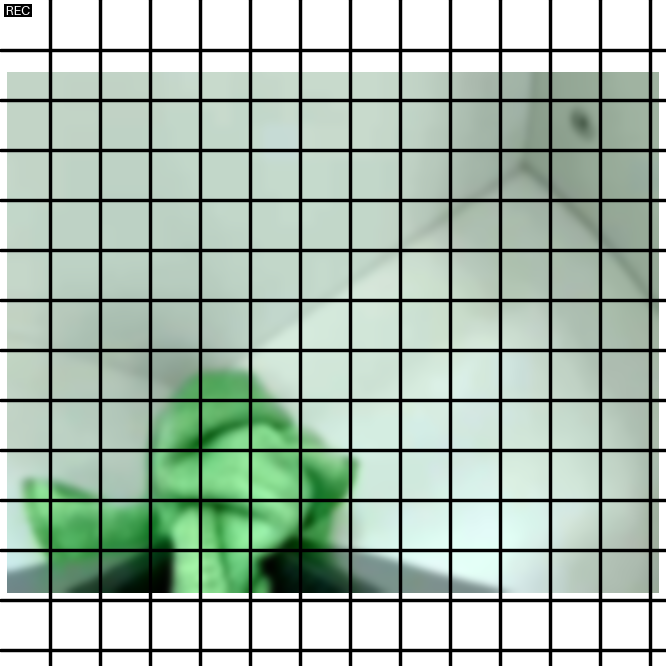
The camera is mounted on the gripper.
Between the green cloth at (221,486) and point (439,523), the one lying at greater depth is point (439,523).
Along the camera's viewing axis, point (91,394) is 12.4 centimetres out.
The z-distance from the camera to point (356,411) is 18.7 centimetres.
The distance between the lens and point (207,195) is 11.6 centimetres.
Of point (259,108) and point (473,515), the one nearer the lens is point (259,108).
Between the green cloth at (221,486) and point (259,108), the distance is 12.9 centimetres.
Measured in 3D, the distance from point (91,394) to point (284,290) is 12.3 centimetres.
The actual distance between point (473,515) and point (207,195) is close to 19.9 centimetres.
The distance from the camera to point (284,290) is 18.5 centimetres.
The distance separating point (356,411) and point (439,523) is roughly 7.8 centimetres.
